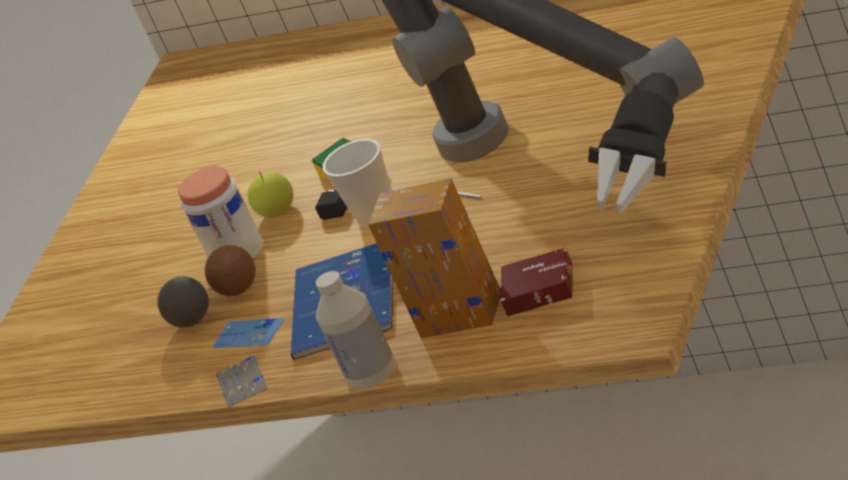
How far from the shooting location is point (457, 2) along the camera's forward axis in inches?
162.42

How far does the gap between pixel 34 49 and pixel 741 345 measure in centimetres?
236.1

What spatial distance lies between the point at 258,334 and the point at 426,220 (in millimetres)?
363

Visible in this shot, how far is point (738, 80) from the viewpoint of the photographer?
13.628 ft

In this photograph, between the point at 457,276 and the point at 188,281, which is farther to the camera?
the point at 188,281

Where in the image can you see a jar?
[218,211]

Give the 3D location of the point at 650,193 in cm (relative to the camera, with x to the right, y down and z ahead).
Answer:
(28.3, -5.8, 401.0)

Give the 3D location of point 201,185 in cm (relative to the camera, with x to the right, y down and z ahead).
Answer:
(-29.0, -7.1, 419.2)

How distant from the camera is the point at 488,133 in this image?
4.22 meters

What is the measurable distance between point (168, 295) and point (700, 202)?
70.0 centimetres

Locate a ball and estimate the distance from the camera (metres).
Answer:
(183, 301), 4.116 metres

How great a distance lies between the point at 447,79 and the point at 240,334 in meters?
0.43

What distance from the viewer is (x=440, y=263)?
385.7 cm

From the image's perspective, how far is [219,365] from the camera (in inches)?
159.66

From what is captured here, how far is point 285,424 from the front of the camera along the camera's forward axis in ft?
17.19

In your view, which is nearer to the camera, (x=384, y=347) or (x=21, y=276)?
(x=384, y=347)

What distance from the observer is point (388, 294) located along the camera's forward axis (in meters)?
4.03

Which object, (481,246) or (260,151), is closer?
(481,246)

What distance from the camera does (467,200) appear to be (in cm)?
416.0
